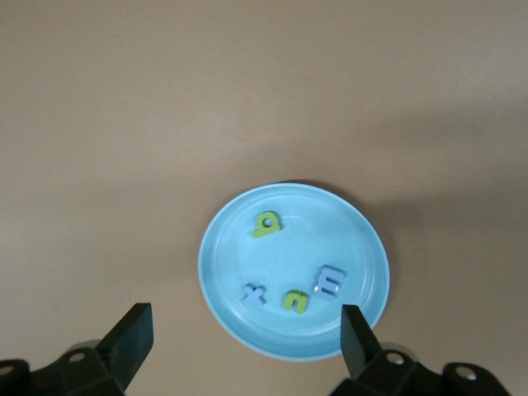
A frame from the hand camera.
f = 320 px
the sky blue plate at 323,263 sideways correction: Right: 7.2 centimeters.
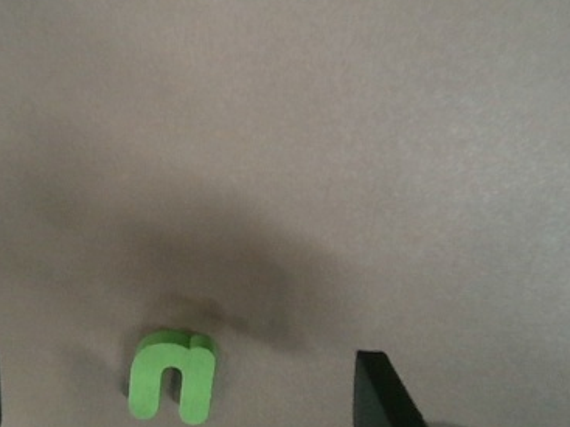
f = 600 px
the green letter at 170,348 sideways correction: Left: 0.2 centimeters.
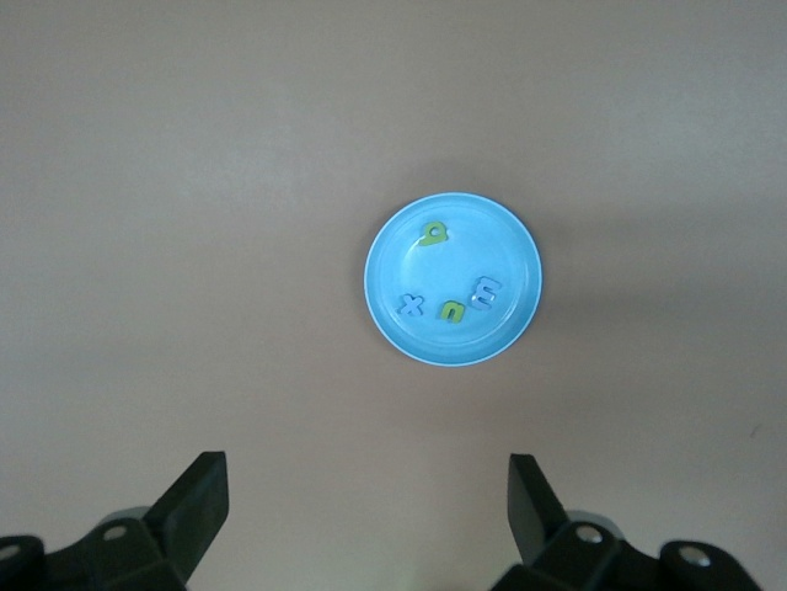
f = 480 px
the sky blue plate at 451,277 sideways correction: Right: 7.3 centimeters.
